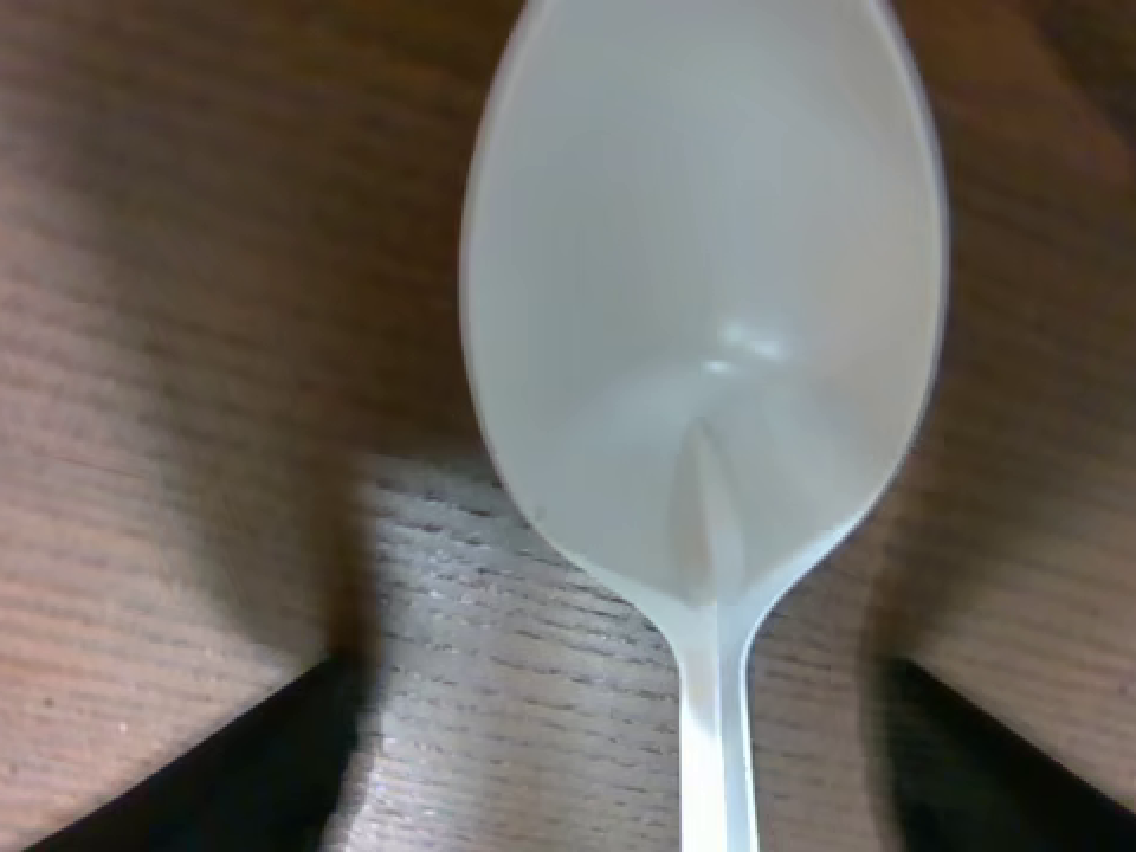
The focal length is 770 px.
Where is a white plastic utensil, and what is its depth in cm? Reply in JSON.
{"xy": [706, 226], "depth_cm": 6.2}
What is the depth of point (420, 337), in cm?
7.3
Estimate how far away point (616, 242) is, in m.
0.06
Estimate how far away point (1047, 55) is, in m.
0.06
